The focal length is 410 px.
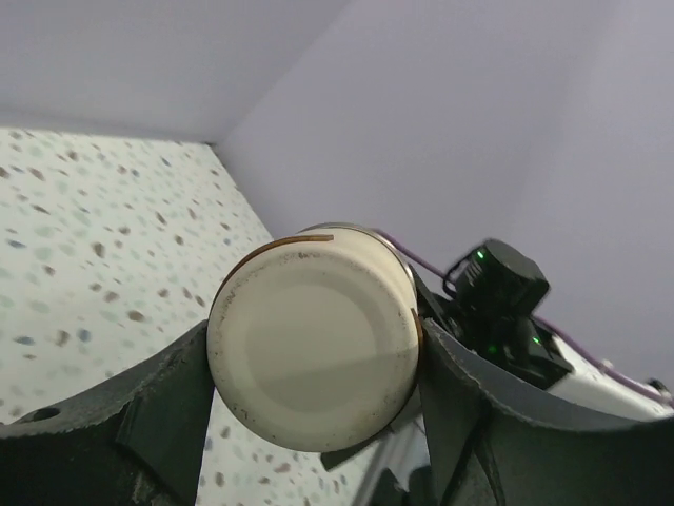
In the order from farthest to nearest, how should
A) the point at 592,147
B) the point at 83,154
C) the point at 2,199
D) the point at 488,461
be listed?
the point at 592,147 > the point at 83,154 > the point at 2,199 > the point at 488,461

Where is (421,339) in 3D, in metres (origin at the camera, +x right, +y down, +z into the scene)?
(0.023, 0.025, 0.122)

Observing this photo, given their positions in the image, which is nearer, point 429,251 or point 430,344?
point 430,344

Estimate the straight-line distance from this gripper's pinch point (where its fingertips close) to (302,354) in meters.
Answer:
0.033

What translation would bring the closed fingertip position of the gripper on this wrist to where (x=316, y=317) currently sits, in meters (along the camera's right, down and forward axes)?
(0.001, -0.007, -0.035)

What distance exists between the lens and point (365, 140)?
0.843 meters

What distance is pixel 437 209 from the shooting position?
32.03 inches

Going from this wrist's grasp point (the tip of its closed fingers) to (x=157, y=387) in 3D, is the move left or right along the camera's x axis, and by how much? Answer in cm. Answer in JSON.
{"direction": "left", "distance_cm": 3.2}

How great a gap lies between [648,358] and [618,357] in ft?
0.146

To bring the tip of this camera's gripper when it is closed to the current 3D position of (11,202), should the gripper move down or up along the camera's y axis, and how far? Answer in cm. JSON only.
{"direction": "up", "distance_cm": 8.7}

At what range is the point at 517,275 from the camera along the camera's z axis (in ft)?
1.139

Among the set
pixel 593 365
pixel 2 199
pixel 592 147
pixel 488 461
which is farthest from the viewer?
pixel 592 147

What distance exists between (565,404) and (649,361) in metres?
0.833

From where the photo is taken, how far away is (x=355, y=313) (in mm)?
113

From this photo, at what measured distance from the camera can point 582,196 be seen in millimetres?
713

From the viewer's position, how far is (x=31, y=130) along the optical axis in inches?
22.00

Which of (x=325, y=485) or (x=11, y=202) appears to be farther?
(x=325, y=485)

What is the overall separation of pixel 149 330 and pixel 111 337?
0.172 ft

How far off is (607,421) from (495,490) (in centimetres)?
2.2

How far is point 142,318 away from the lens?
52.8 centimetres

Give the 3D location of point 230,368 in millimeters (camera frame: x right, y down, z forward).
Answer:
(-32, 32, 117)

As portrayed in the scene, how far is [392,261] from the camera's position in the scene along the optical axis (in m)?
0.129

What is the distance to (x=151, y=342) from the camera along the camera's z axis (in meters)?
0.517

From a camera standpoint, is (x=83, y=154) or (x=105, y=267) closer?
(x=105, y=267)

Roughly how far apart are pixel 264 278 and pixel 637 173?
774 millimetres

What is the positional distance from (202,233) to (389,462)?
0.536 meters

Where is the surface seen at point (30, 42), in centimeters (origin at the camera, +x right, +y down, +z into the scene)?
(-36.6, -24.9, 47.4)
